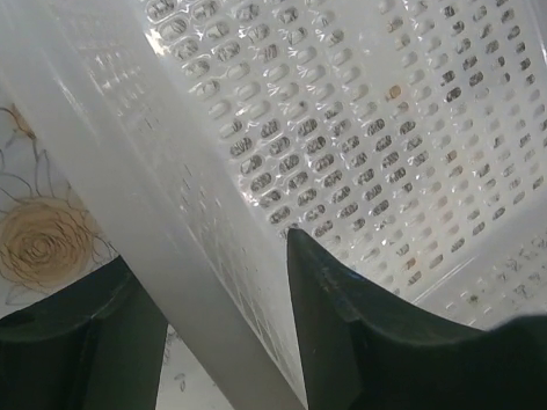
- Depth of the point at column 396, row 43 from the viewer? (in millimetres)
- 218 mm
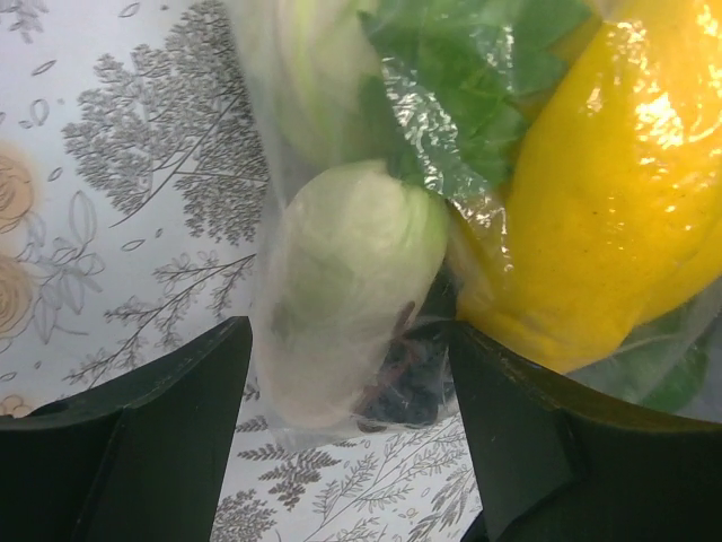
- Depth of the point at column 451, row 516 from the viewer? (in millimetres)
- 315 mm
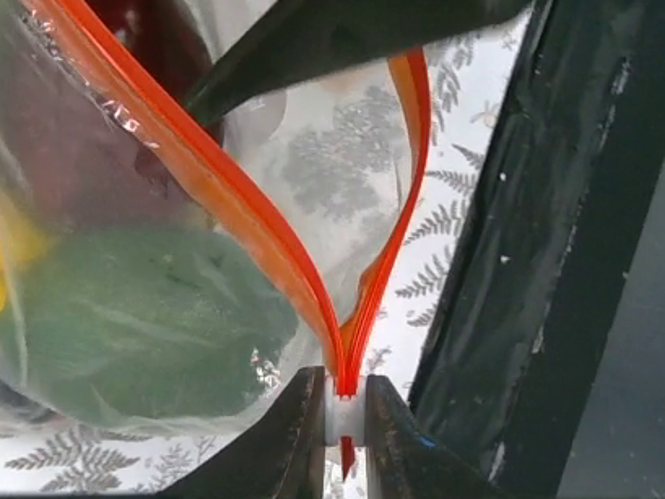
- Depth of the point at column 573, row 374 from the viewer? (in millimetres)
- 417 mm
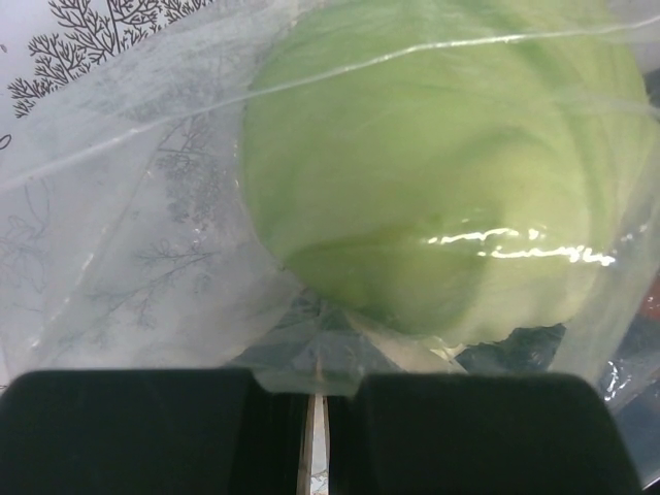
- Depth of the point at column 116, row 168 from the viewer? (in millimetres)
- 132 mm
